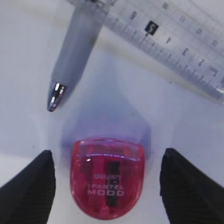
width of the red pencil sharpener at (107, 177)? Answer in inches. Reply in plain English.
The span of the red pencil sharpener at (107, 177) from edge to edge is 1.4 inches.

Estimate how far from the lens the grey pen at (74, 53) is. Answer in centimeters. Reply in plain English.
The range from the camera to the grey pen at (74, 53) is 10.9 centimeters.

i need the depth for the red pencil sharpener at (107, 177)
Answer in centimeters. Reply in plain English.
The distance from the camera to the red pencil sharpener at (107, 177) is 11.5 centimeters.

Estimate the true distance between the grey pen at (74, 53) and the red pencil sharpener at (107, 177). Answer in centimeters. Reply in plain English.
The 3D distance between the grey pen at (74, 53) and the red pencil sharpener at (107, 177) comes to 6.1 centimeters.

